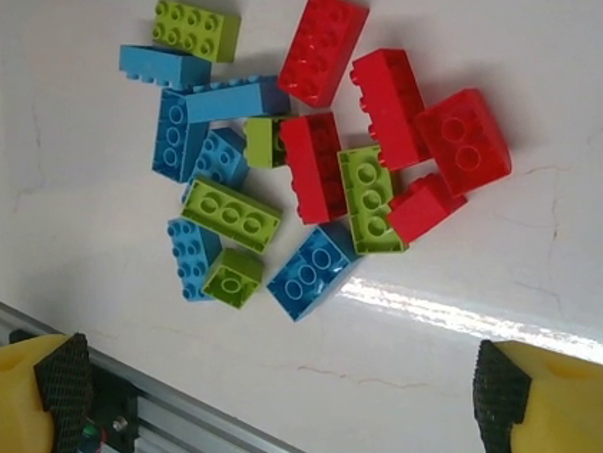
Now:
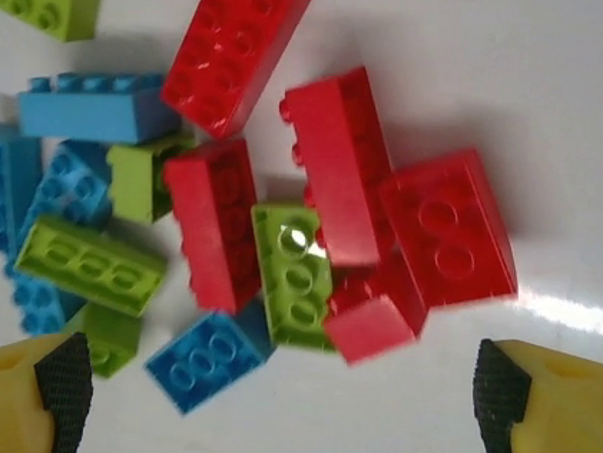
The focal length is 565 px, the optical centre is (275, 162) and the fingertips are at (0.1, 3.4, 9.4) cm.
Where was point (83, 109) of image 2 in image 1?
[228, 98]
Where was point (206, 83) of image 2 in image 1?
[305, 72]
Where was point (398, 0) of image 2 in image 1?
[421, 6]
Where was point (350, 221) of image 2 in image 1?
[399, 144]
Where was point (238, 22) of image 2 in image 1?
[323, 30]
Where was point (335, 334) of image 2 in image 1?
[395, 223]
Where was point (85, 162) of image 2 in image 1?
[226, 141]
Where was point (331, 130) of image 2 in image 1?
[383, 85]
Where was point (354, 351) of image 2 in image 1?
[409, 234]
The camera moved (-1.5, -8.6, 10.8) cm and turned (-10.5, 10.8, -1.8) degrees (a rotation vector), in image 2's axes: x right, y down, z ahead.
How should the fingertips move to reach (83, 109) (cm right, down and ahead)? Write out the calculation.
Same point in image 1: (228, 98)
Lens distortion: small
Without the rotation = (228, 98) rotated by (10.5, -10.8, 1.8) degrees = (117, -18)
Disparity in y = -18 - 109 = -127 px
Pixels from centre = -18 - 162 = -180 px
Depth = (focal length * move down - pixels from centre * move ahead) / disparity = (565 * (-8.6) - (-180) * 10.8) / (-127) = (-4859 - (-1944)) / (-127) = -2915 / (-127) = 23.0 cm
Right of the camera = (x - centre x) * depth / focal length = (83 - 275) * 23.0 / 565 = -7.8 cm
Down from the camera = (y - centre y) * depth / focal length = (109 - 162) * 23.0 / 565 = -2.2 cm
Offset = (right, down, depth) - fingertips = (-7.8, -2.2, 23.0) - (0.1, 3.4, 9.4) = (-7.9, -5.6, 13.6) cm
Between the fingers? no
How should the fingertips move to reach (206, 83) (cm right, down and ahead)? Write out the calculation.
Same point in image 1: (305, 72)
Lens distortion: small
Without the rotation = (305, 72) rotated by (10.5, -10.8, 1.8) degrees = (201, -41)
Disparity in y = -41 - 83 = -124 px
Pixels from centre = -41 - 162 = -203 px
Depth = (focal length * move down - pixels from centre * move ahead) / disparity = (565 * (-8.6) - (-203) * 10.8) / (-124) = (-4859 - (-2192.4)) / (-124) = -2666.6 / (-124) = 21.5 cm
Right of the camera = (x - centre x) * depth / focal length = (206 - 275) * 21.5 / 565 = -2.6 cm
Down from the camera = (y - centre y) * depth / focal length = (83 - 162) * 21.5 / 565 = -3.0 cm
Offset = (right, down, depth) - fingertips = (-2.6, -3.0, 21.5) - (0.1, 3.4, 9.4) = (-2.7, -6.4, 12.1) cm
Between the fingers? no
